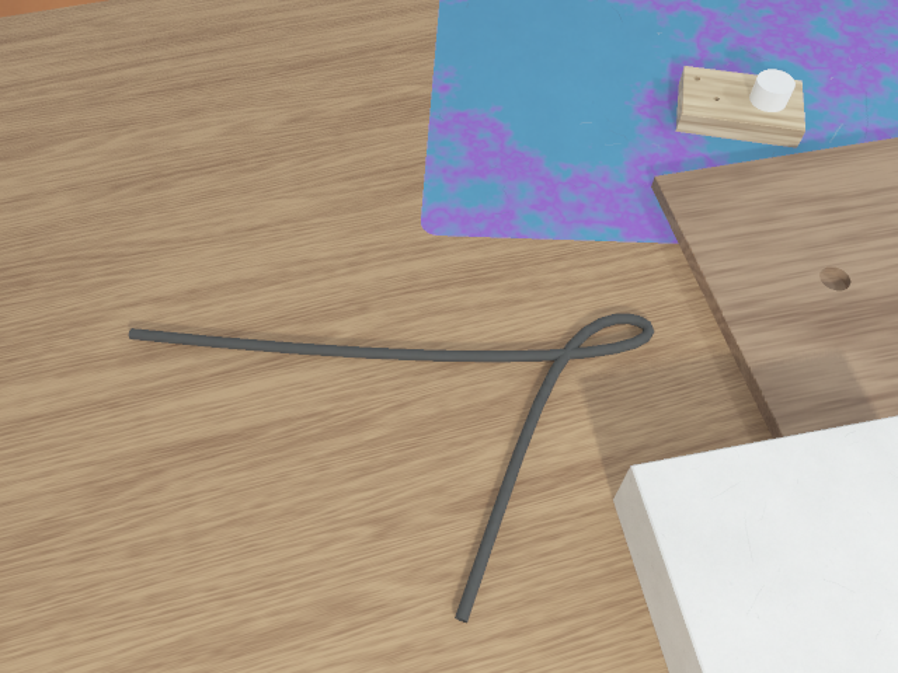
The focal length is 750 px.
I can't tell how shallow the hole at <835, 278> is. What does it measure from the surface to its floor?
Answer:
Roughly 0.7 centimeters.
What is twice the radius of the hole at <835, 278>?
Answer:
Roughly 1.8 centimeters.
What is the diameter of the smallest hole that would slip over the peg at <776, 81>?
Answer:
Roughly 2.5 centimeters.
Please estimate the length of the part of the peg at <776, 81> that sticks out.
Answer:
Roughly 1.6 centimeters.
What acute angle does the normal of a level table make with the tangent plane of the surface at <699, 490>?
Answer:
Roughly 90 degrees.
